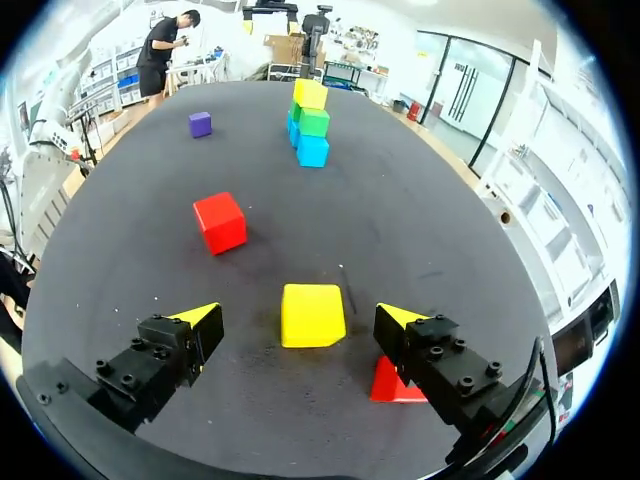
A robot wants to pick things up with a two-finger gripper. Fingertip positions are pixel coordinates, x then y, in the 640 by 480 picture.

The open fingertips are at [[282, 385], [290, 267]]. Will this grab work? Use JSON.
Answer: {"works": true}

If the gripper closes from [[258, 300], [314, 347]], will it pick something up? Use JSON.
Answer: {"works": false, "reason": "finger_hits_object"}

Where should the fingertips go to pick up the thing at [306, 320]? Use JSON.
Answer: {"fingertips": [[264, 321], [350, 323]]}

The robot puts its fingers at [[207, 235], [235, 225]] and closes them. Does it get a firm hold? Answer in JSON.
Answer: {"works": false, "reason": "too_narrow"}

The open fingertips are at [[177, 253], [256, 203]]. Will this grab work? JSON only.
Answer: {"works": true}

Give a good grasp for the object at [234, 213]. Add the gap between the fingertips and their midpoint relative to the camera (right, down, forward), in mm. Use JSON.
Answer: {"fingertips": [[191, 243], [251, 218]], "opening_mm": 52, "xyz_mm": [-66, -2, 154]}

